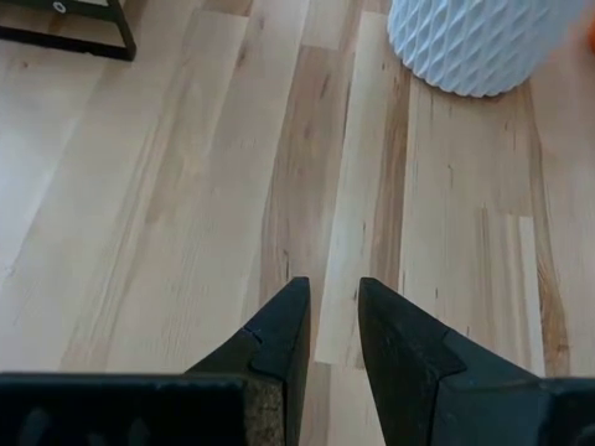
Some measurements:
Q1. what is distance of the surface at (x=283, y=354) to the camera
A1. about 2.5 in

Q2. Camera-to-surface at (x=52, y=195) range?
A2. about 9.7 in

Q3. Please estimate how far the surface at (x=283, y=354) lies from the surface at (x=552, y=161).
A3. about 11.6 in

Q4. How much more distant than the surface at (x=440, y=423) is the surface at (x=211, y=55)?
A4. about 9.6 in

